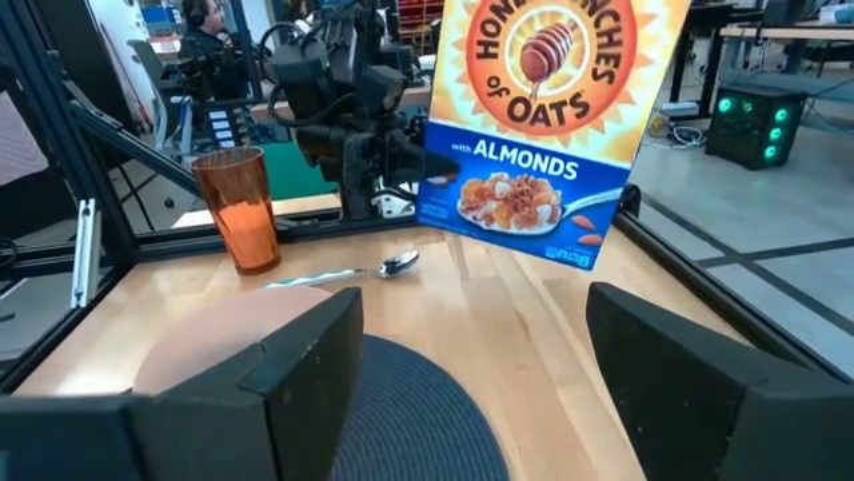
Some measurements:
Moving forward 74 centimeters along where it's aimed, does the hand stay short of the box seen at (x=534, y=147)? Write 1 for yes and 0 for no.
0
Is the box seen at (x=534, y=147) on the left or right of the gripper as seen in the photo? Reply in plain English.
The box seen at (x=534, y=147) is positioned to the gripper's right.
